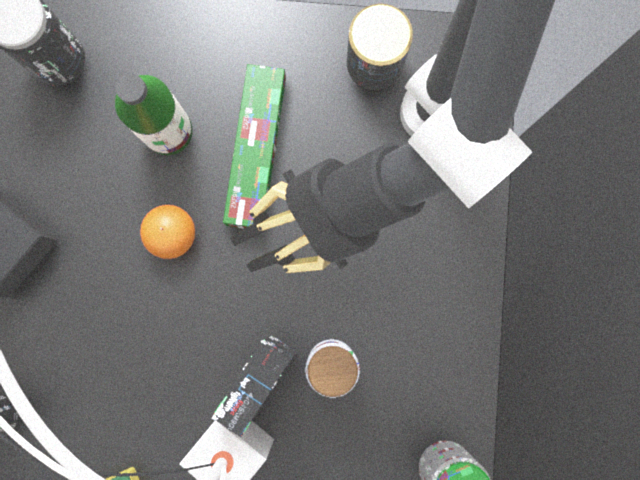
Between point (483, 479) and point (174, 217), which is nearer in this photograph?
point (483, 479)

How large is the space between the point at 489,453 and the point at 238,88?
56.0 cm

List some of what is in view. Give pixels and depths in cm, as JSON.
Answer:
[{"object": "box", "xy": [254, 143], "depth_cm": 95.5}, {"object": "can", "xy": [378, 46], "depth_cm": 89.3}]

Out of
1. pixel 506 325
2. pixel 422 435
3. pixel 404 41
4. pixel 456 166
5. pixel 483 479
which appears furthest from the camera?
pixel 506 325

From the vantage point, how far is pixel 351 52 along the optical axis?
35.99 inches

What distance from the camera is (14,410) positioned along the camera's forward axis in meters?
0.950

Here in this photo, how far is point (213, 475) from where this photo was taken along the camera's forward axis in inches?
30.64

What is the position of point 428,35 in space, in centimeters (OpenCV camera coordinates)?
(14.1, -26.6, 100.7)

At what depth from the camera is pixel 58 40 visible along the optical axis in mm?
904

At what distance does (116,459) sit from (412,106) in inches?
22.54

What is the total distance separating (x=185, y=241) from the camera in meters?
0.937

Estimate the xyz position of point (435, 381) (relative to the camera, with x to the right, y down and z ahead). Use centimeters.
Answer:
(14.4, 17.7, 96.6)

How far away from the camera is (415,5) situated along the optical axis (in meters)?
1.935

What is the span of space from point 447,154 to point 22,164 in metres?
0.657

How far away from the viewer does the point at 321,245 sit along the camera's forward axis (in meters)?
0.668

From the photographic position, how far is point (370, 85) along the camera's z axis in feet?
3.205

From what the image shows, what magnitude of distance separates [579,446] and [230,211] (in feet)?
2.095

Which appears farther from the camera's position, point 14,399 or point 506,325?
point 506,325
